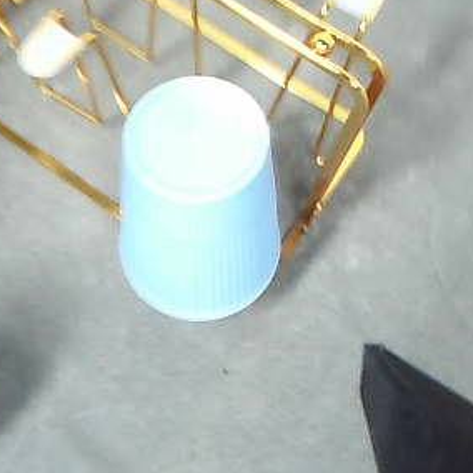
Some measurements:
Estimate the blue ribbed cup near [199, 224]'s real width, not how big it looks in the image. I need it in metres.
0.063

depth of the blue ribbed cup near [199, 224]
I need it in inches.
11.3

